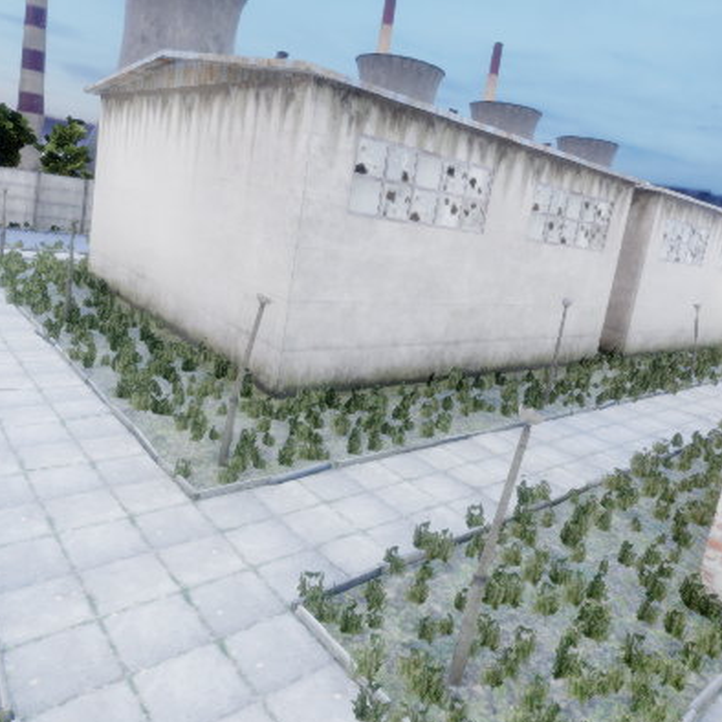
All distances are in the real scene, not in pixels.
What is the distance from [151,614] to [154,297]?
1541cm

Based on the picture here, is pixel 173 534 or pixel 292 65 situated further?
pixel 292 65

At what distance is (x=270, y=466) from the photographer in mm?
11791

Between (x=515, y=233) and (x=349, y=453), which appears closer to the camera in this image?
(x=349, y=453)

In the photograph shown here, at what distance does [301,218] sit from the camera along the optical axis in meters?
14.2

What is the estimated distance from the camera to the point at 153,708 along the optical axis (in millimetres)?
6399

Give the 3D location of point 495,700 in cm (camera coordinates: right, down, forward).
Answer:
(156, 383, 697)

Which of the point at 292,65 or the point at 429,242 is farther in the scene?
the point at 429,242

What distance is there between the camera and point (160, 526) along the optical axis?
370 inches

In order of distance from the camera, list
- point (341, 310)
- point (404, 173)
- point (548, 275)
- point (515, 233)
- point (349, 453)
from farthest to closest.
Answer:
point (404, 173), point (548, 275), point (515, 233), point (341, 310), point (349, 453)

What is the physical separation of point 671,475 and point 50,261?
2728 cm

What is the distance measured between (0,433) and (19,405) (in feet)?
4.61

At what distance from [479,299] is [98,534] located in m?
13.7

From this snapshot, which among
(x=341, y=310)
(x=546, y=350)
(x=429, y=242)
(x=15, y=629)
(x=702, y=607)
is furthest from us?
(x=546, y=350)

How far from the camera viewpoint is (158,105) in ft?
67.2

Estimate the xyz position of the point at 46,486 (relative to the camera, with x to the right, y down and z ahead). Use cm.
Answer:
(-501, 195, 1007)

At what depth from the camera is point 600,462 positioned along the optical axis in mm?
14347

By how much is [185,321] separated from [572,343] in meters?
15.3

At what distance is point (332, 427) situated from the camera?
1410 centimetres

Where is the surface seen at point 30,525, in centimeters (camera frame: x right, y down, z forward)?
(-469, 228, 904)

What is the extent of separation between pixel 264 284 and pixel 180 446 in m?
5.11

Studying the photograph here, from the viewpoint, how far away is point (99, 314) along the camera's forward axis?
20.1m

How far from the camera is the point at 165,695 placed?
6.56m
